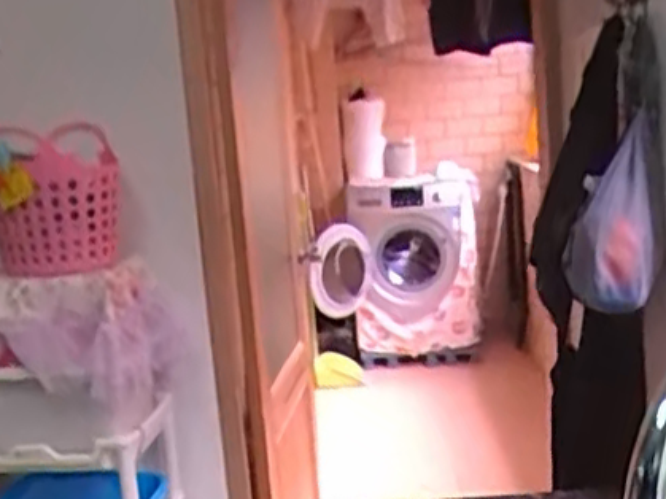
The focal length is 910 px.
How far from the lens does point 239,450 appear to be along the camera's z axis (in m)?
2.069

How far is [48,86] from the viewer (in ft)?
5.931

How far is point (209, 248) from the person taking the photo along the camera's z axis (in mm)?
1910

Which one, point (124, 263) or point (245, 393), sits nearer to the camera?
point (124, 263)

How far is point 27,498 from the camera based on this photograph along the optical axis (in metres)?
1.797

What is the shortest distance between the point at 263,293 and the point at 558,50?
4.103 ft

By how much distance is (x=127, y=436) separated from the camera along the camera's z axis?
1678mm

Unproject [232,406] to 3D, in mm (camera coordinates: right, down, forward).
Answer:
(-228, 356, 2075)

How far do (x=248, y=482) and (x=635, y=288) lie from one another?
117.4 centimetres

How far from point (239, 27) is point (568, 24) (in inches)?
46.23

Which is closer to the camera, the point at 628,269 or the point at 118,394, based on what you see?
the point at 628,269

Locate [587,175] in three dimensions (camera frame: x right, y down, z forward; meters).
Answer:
(0.360, -0.105, 1.301)

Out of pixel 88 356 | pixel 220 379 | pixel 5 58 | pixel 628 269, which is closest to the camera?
pixel 628 269

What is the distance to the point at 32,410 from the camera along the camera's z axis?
1731mm

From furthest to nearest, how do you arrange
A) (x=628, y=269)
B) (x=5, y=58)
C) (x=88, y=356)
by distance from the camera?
(x=5, y=58) → (x=88, y=356) → (x=628, y=269)

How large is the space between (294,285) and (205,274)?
602 mm

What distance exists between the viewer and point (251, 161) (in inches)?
94.02

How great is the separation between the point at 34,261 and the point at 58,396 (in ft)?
0.900

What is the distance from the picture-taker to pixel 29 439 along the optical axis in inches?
67.46

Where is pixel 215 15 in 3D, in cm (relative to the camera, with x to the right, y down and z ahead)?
(-23.6, -47.1, 183.4)

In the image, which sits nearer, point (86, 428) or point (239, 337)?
point (86, 428)

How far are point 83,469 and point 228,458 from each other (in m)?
0.404

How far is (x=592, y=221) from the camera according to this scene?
1.354 meters
